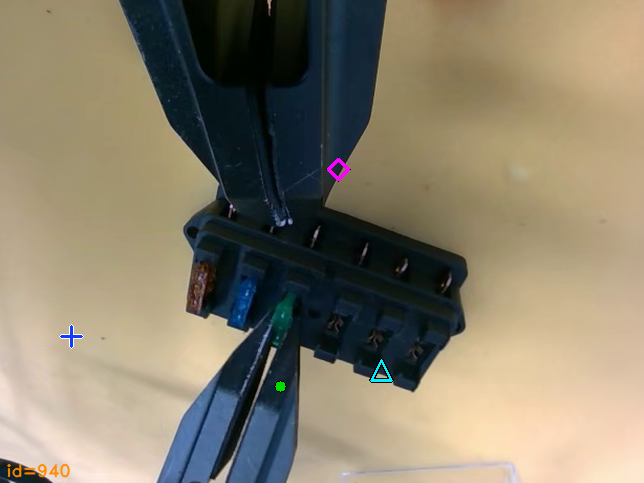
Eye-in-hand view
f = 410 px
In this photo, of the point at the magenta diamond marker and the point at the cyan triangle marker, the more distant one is the point at the cyan triangle marker.
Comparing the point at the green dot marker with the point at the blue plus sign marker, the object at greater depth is the point at the blue plus sign marker.
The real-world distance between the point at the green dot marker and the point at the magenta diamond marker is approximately 3 in.
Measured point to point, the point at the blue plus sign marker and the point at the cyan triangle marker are 7 in apart.
